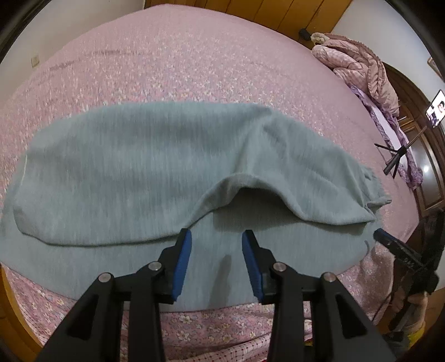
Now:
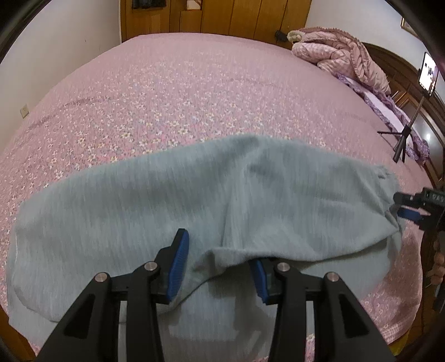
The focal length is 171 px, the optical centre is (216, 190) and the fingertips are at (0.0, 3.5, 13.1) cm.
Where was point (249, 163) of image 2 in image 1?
[263, 123]
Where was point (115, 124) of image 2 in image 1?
[146, 75]
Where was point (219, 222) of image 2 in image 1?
[231, 165]
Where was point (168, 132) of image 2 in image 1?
[195, 91]
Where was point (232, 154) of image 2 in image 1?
[249, 116]
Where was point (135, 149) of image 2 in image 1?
[164, 97]
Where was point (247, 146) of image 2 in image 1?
[262, 112]
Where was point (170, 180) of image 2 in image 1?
[198, 122]
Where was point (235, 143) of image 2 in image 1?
[253, 108]
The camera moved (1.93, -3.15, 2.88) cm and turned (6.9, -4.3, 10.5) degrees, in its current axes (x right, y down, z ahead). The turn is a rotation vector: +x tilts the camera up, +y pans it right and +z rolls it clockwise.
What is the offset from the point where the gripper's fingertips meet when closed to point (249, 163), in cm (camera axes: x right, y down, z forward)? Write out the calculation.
Match in image 1: (263, 123)
Lens distortion: too large to triangulate
Depth by eye: about 14.6 cm
Right of the camera = (x - centre x) * depth / focal length = (249 - 216) * 14.6 / 171 = 2.8 cm
Down from the camera = (y - centre y) * depth / focal length = (163 - 190) * 14.6 / 171 = -2.3 cm
From the fingertips = (right, down, depth) - fingertips = (2.8, -2.3, 14.6) - (0.0, 3.5, 13.1) = (2.8, -5.8, 1.5) cm
Between the fingers? no
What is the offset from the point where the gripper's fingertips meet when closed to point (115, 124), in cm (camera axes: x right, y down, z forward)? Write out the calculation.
Match in image 1: (146, 75)
Lens distortion: large, but it mostly cancels out here
With the camera's turn undone = (146, 75) rotated by (-6.9, 4.3, -10.5) degrees = (148, 117)
Disparity in x = 148 - 115 = 33 px
Pixels from centre = 148 - 216 = -68 px
Depth = (focal length * move right - pixels from centre * move ahead) / disparity = (171 * 1.93 - (-68) * 2.88) / 33 = (330.03 - (-195.84)) / 33 = 525.87 / 33 = 15.9 cm
Right of the camera: about -11.5 cm
Down from the camera: about -7.5 cm
From the fingertips = (right, down, depth) - fingertips = (-11.5, -7.5, 15.9) - (0.0, 3.5, 13.1) = (-11.5, -11.0, 2.8) cm
Between the fingers? no
